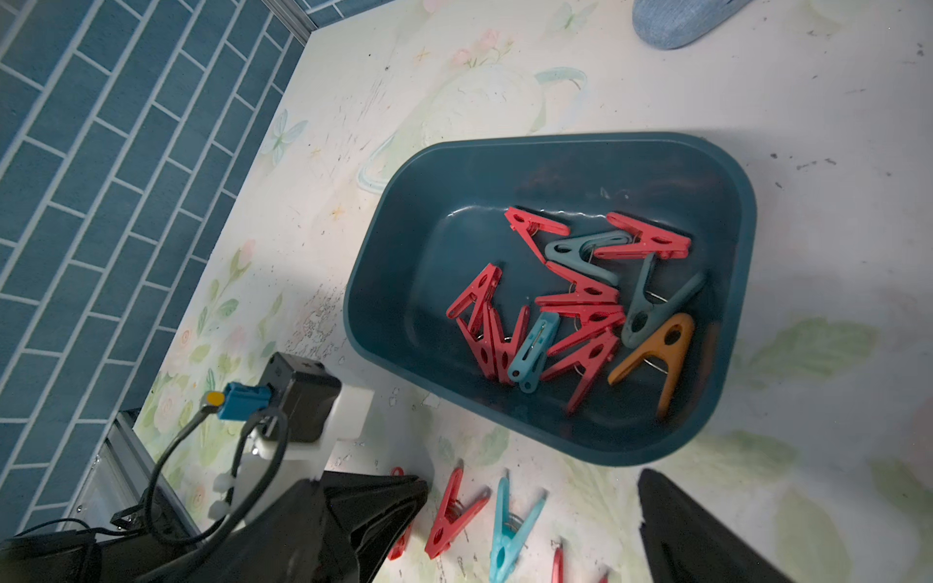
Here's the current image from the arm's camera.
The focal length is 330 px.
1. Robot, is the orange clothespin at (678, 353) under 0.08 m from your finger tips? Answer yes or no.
No
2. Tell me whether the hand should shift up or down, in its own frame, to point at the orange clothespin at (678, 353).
Down
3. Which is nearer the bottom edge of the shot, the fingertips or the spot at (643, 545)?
The spot at (643, 545)
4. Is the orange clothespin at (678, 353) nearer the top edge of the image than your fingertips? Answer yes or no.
Yes
